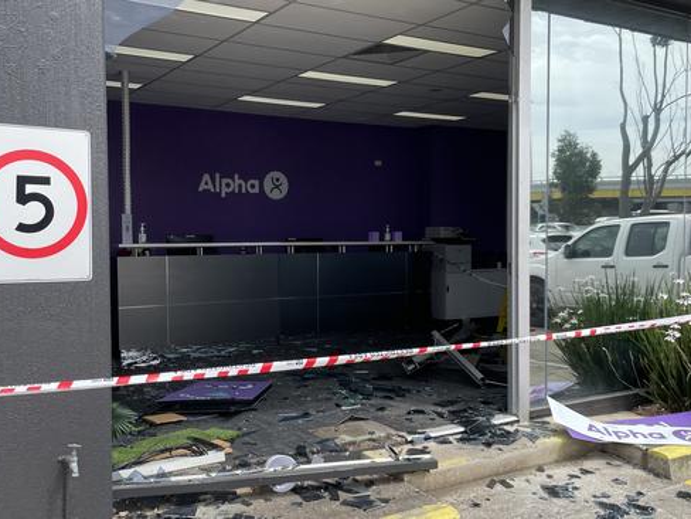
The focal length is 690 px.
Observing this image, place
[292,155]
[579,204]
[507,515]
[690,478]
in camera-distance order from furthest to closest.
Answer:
[292,155] > [579,204] > [690,478] > [507,515]

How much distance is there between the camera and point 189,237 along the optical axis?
377 inches

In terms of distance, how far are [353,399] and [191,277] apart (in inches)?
152

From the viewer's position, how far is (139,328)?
862 centimetres

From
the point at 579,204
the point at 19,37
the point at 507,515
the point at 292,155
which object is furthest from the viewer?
the point at 292,155

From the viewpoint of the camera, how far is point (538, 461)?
460cm

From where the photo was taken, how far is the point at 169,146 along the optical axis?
1087 centimetres

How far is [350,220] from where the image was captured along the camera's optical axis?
42.2 feet

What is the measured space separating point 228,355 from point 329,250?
3982mm

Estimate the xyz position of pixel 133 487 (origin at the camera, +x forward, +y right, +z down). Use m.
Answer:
(3.43, -1.08, 1.16)

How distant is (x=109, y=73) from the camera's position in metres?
8.45

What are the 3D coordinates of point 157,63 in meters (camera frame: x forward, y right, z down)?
(8.06, -2.24, -2.34)

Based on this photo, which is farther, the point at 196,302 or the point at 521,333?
the point at 196,302

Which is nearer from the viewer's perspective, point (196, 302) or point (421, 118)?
point (196, 302)

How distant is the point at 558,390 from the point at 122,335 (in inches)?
214

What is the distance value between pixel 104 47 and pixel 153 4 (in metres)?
4.15

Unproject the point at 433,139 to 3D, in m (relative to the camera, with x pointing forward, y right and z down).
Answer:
(13.21, 1.68, -2.29)

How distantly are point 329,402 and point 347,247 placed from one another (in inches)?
257

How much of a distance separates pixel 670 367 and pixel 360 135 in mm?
8383

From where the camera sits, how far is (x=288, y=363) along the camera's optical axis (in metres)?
3.46

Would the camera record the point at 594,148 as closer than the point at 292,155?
Yes

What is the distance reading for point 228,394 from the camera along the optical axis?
5.64 metres

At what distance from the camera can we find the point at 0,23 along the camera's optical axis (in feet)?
7.34
